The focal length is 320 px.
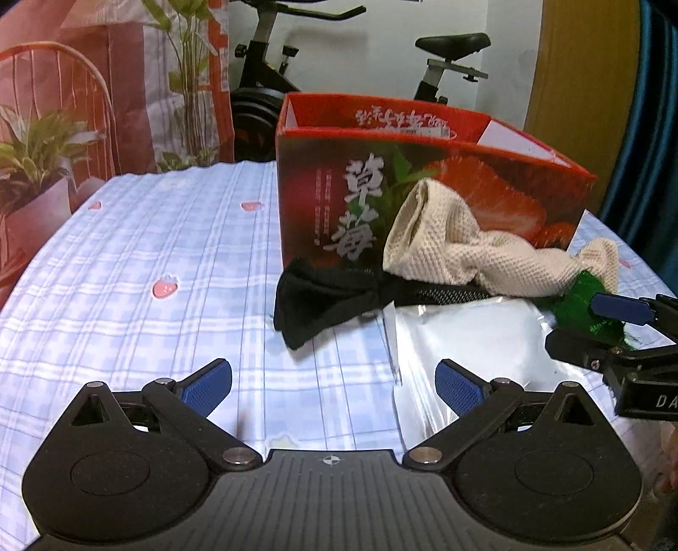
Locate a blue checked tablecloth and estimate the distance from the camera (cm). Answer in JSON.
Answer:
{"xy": [148, 254], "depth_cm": 28.6}

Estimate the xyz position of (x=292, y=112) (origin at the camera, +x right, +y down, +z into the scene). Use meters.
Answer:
(-0.048, -0.206, 0.334)

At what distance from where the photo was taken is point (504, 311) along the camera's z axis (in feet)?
0.760

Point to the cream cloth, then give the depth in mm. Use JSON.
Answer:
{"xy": [475, 254], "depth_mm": 223}

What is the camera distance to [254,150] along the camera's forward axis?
3.371 feet

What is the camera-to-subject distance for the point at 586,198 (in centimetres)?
23.0

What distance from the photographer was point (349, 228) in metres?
0.237

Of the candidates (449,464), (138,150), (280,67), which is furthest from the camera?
(280,67)

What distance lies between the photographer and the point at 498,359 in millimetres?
208

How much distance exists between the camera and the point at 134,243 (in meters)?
0.300

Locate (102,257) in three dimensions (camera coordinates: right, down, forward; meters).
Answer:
(-0.250, -0.031, 0.278)

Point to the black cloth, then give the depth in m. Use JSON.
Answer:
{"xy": [326, 296], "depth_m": 0.215}

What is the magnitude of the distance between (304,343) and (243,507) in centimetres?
16.2

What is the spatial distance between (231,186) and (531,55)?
0.913 m

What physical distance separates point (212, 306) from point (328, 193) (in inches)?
4.91

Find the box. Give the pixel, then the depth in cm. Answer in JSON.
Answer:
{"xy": [339, 203], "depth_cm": 22.3}

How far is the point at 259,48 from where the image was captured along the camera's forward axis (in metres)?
0.804

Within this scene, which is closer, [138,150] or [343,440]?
[343,440]

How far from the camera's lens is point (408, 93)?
3.529 ft

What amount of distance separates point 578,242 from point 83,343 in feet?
1.963
